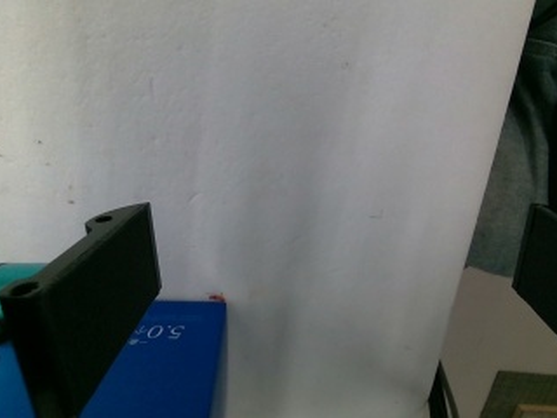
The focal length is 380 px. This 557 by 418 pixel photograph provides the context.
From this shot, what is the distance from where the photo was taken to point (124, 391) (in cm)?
15.6

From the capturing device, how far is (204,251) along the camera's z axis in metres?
0.22

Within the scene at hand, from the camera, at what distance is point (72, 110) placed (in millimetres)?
186

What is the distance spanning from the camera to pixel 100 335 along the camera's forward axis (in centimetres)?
7.3

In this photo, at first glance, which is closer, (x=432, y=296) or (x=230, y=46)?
(x=230, y=46)

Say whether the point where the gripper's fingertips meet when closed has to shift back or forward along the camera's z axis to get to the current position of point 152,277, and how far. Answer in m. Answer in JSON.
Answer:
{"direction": "back", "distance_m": 0.018}

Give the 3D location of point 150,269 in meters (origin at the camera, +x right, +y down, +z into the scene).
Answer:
(-0.031, 0.015, 0.094)

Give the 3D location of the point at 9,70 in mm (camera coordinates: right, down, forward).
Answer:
(-122, -63, 179)

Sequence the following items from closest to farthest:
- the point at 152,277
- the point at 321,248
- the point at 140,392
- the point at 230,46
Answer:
1. the point at 152,277
2. the point at 140,392
3. the point at 230,46
4. the point at 321,248

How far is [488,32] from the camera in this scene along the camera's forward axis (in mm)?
181

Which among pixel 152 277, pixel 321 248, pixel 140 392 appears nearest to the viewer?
pixel 152 277

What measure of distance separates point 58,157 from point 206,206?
75mm

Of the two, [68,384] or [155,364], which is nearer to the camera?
[68,384]

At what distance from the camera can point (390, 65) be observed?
0.18m

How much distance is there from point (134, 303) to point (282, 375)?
194 millimetres

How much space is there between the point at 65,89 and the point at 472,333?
124.3 centimetres

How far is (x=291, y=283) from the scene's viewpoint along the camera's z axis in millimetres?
228

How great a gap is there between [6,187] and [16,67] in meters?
0.06

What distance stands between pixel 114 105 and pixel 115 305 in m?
0.14

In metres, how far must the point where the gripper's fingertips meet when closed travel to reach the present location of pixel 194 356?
0.10

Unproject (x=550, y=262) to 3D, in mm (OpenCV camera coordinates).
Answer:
(63, 12, 83)

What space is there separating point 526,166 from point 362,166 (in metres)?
0.20

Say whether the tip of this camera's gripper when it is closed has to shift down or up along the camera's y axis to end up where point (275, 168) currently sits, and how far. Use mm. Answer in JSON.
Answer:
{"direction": "up", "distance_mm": 29}

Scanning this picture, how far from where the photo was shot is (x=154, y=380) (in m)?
0.16

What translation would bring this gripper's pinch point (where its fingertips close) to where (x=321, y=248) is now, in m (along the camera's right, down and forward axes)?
(0.008, 0.015, 0.108)

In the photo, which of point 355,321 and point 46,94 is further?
point 355,321

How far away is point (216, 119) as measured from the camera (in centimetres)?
19.1
